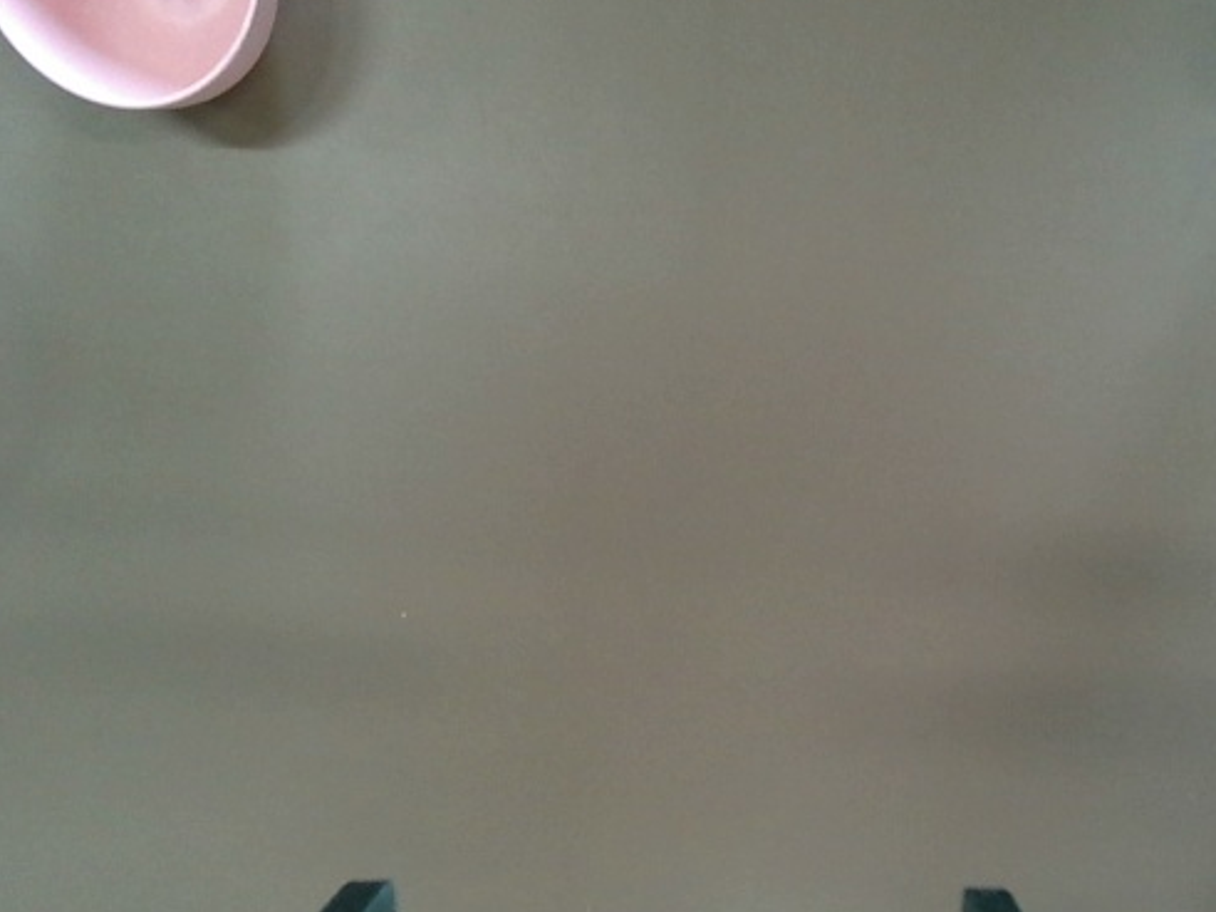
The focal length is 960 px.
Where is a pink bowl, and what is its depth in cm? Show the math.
Location: (127, 35)
Edge pixels: (6, 35), (268, 35)
Size in the image = 268 - 6 = 262 px
Real size ~ 12.1 cm
Distance from the camera = focal length * real size / size in the image = 960 * 12.1 / 262 = 44.3 cm
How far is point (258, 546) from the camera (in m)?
0.555
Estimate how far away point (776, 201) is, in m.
0.500
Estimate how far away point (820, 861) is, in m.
0.589
